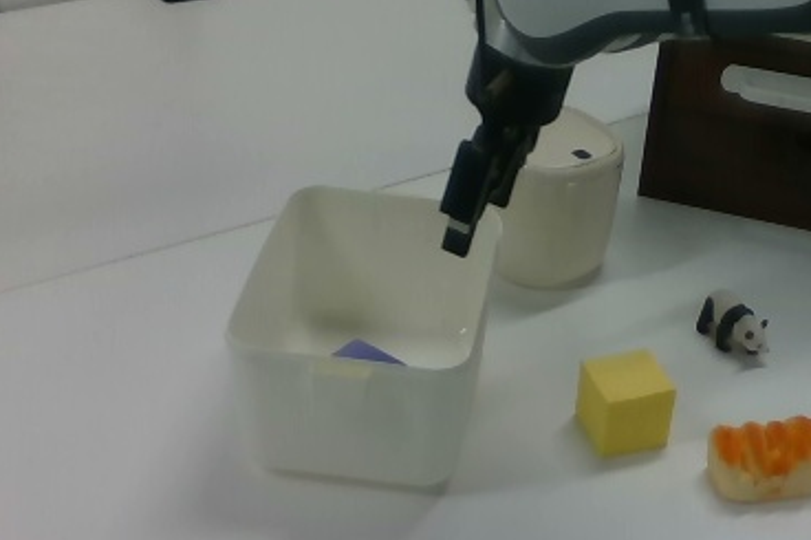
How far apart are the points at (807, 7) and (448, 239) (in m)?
0.394
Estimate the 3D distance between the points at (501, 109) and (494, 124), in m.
0.014
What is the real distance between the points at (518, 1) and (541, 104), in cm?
18.1
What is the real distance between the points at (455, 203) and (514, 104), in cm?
8.5
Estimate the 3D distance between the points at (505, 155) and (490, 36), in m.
0.099
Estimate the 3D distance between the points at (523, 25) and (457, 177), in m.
0.193
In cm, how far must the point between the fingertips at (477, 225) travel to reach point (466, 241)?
5.2
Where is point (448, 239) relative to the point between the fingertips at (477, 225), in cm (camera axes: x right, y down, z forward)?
-1.9, 1.1, -5.4
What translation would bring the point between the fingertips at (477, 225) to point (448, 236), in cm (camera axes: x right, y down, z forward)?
-1.9, 1.0, -5.5
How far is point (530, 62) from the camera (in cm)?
95.7
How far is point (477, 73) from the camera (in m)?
0.976
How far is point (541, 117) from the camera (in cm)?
98.1
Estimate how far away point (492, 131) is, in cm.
98.3
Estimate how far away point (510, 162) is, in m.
1.005
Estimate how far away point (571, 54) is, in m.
0.805
